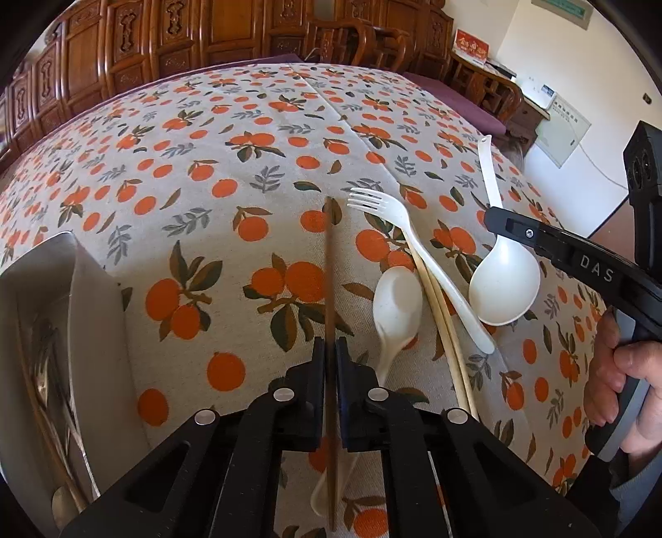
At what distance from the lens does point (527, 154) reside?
45.41 inches

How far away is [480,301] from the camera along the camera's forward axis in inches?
6.12

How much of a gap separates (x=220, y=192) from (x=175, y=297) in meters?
0.09

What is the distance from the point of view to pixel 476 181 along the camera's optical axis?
0.818 ft

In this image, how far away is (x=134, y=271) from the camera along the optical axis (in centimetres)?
13.2

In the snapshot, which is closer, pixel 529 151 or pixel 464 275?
pixel 464 275

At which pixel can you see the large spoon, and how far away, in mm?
[505, 282], 143 mm

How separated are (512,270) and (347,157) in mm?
172

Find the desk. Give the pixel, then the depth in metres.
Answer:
(249, 137), 0.216 metres

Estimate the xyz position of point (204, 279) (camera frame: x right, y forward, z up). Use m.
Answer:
(-0.075, 0.139, 0.001)

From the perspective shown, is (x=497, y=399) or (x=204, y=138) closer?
(x=497, y=399)

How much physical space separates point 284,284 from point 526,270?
0.513ft

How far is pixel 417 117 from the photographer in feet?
1.04

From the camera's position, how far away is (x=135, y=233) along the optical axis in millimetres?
145

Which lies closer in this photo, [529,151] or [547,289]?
[547,289]

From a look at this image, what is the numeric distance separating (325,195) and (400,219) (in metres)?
0.06

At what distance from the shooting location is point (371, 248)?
0.17 meters

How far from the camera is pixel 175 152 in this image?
0.634ft

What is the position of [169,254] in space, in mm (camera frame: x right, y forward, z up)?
(-106, 142, 18)
